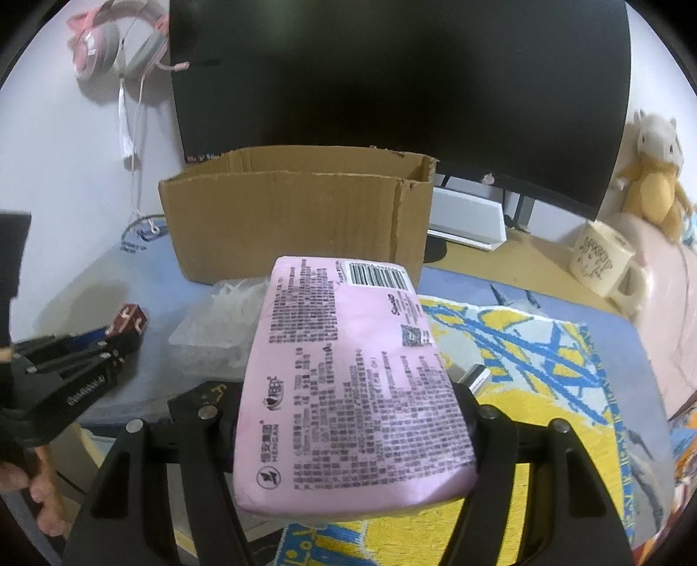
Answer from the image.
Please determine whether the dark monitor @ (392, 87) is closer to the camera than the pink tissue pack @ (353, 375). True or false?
false
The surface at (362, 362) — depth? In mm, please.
81mm
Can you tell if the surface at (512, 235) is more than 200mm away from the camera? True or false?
true
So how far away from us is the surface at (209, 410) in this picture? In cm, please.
7.2cm
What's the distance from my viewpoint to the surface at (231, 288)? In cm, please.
19.3cm
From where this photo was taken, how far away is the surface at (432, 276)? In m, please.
0.263m
